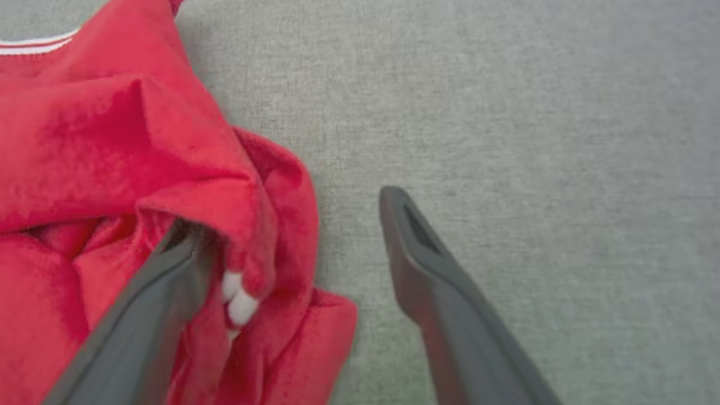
Relative to the camera, the spot at pixel (286, 16) is deeper than the spot at pixel (361, 118) by 0.030m.
From where the picture was taken, the spot at pixel (288, 281) is about 0.121m away.
In this photo, of the spot at pixel (394, 396) and the spot at pixel (327, 51), the more distant one is the spot at pixel (327, 51).
Compared with the spot at pixel (617, 402), the spot at pixel (331, 26) is farther from the lens by 0.064m.
The distance of the spot at pixel (394, 396) from the spot at pixel (288, 281) is about 0.045m.
Measured in 3D, the distance from the spot at pixel (331, 26) to the spot at pixel (327, 51) is 0.018m.
